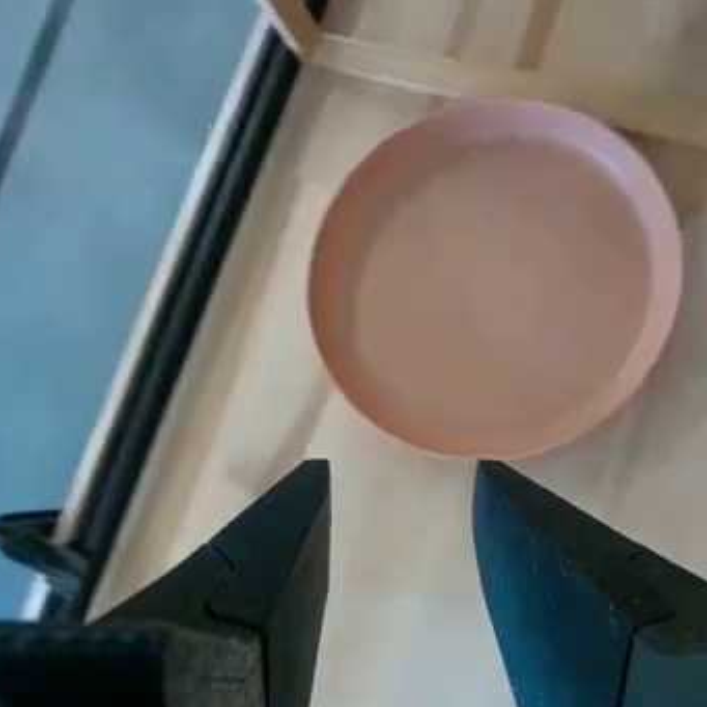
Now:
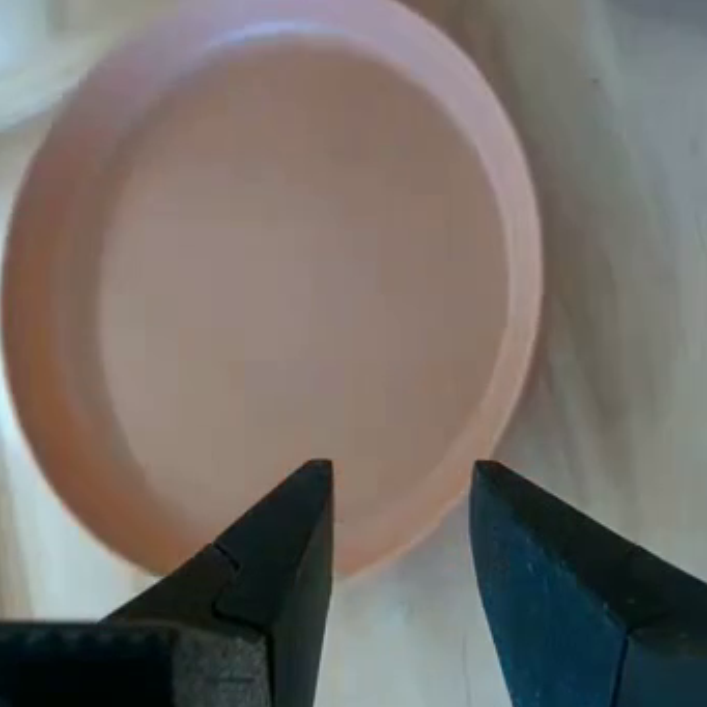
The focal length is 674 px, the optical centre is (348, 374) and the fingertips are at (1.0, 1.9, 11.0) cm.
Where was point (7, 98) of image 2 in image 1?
[394, 70]
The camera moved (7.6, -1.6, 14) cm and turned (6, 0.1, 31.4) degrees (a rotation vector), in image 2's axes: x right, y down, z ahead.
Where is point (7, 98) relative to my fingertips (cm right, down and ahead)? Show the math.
Match in image 1: (394, 70)
Lens distortion: small
Corrected for the turn = (394, 70) rotated by (-6, -0.1, -31.4) degrees = (251, 168)
Disparity in x = 251 − 7 = 244 px
Pixels from centre = 251 − 348 = -97 px
Depth = (focal length × move right − pixels from centre × move ahead) / disparity = (674 × 7.6 − (-97) × 14) / 244 = (5122.4 − (-1358)) / 244 = 6480.4 / 244 = 26.6 cm
Right of the camera ≈ -13.7 cm
Down from the camera ≈ -11.0 cm
Offset = (right, down, depth) − fingertips = (-13.7, -11.0, 26.6) − (1.0, 1.9, 11.0) = (-14.7, -12.9, 15.6) cm
Between the fingers? no
